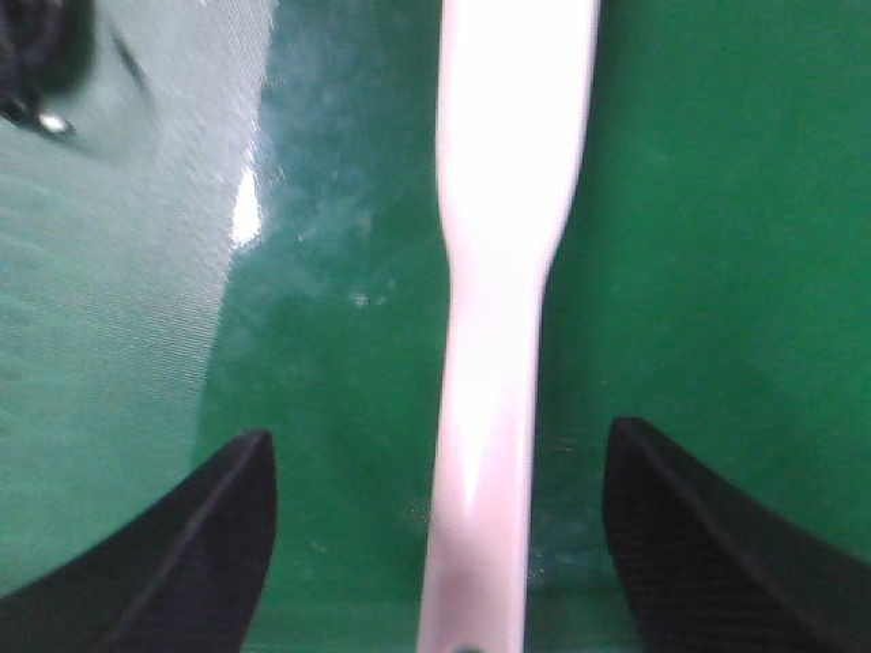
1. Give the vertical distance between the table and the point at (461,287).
Around 61 millimetres.
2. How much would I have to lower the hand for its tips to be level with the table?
Around 118 millimetres.
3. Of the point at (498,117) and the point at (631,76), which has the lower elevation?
The point at (631,76).
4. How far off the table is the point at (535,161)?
Around 56 millimetres.
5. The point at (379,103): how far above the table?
Around 0 millimetres.
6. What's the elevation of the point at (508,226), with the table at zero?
Around 58 millimetres.
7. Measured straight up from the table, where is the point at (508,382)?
Around 66 millimetres.
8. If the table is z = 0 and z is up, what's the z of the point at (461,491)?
Around 74 millimetres.
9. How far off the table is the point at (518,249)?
Around 58 millimetres.
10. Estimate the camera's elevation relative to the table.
Around 235 millimetres.
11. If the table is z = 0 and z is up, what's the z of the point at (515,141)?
Around 56 millimetres.
